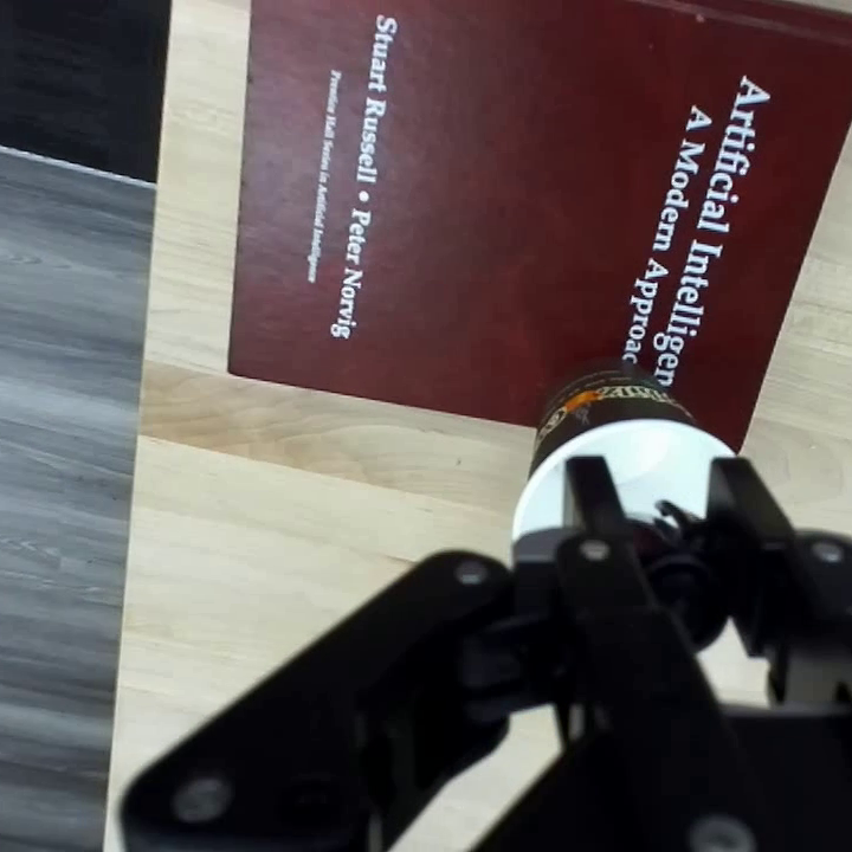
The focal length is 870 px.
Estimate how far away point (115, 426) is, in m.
1.385
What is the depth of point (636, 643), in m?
0.098
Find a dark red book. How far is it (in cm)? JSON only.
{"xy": [540, 167], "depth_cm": 35.8}
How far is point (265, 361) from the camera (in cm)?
39.3
